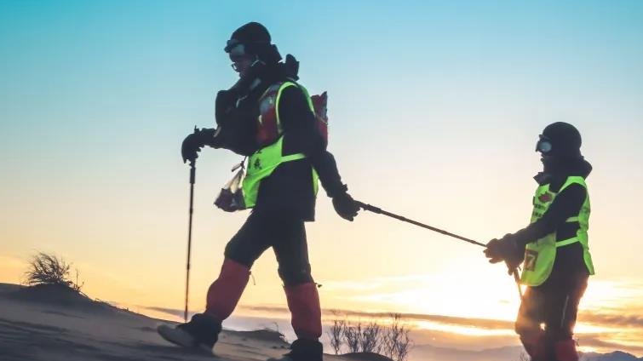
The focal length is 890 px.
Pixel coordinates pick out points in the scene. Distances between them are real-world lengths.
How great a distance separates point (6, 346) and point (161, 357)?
2.84 feet

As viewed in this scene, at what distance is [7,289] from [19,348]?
14.3 ft

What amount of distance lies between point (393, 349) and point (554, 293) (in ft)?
16.9

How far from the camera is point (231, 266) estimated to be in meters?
5.79

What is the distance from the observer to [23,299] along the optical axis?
7918 millimetres

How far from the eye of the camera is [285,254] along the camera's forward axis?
5850 millimetres

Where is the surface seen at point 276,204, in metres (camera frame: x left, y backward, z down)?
(0.29, -5.76, 0.16)

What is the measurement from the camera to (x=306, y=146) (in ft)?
19.2

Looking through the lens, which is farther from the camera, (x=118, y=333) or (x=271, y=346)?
(x=271, y=346)

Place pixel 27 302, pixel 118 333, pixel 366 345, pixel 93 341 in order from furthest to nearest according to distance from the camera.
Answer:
pixel 366 345
pixel 27 302
pixel 118 333
pixel 93 341

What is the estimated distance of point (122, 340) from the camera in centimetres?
549

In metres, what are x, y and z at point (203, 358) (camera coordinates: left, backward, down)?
(0.66, -5.07, 1.00)

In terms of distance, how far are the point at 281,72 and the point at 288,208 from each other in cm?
102

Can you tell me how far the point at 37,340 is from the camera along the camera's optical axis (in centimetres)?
467

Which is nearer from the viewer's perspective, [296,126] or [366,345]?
[296,126]

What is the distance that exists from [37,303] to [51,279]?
2.94 metres

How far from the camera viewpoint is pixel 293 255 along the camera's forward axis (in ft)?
19.1

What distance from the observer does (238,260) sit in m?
5.79

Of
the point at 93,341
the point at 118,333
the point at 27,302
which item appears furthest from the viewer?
the point at 27,302

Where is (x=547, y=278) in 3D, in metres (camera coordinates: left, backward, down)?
(-1.66, -6.46, 0.72)

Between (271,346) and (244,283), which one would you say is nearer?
(244,283)

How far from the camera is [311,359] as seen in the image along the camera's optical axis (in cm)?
578

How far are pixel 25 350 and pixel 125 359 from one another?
1.54 ft
